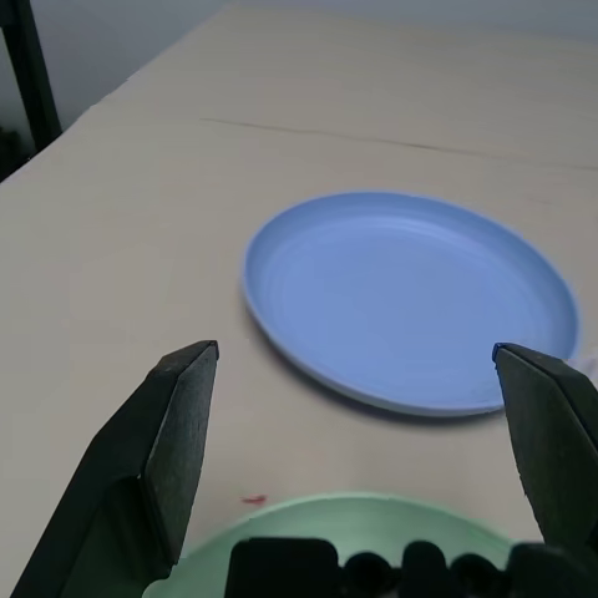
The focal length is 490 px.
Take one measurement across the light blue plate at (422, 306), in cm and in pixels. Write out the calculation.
Real span ~ 18.0 cm
Opposite edges: (242, 277), (576, 332)
Span in pixels = sqrt((576 - 242)**2 + (332 - 277)**2) = 338 px
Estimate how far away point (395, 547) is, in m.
0.179
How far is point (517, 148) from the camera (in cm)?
48.6
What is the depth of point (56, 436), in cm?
21.4
